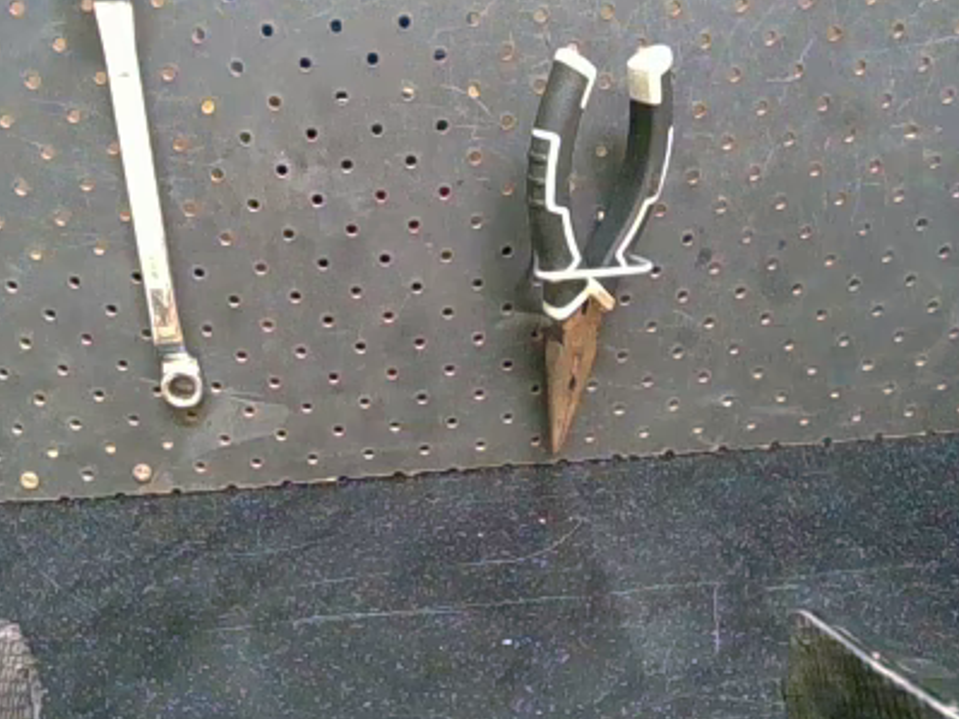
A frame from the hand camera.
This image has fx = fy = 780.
State whether the wrench @ <138, 159> appears left or right of the gripper. Answer in JSON. Answer: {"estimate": "left"}
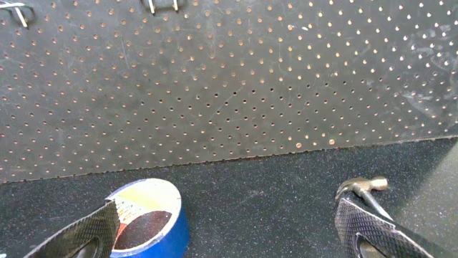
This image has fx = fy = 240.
State whether the tape @ <147, 214> appears left or right of the gripper. Answer in JSON. Answer: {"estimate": "left"}
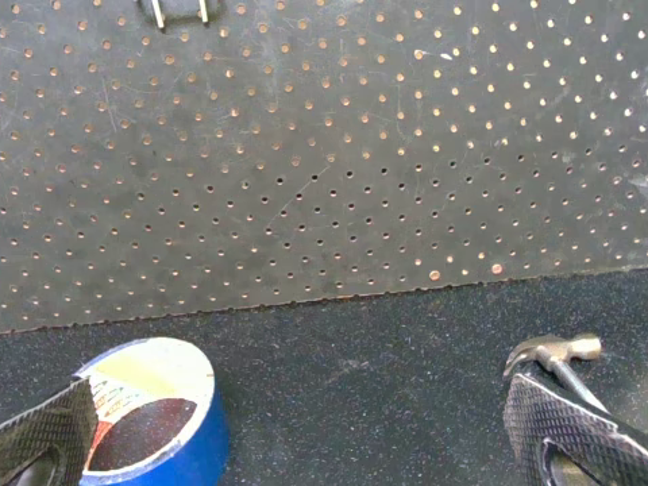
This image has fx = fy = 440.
State whether the blue tape roll @ <149, 411> appears left or right of the gripper. Answer in JSON. Answer: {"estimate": "left"}
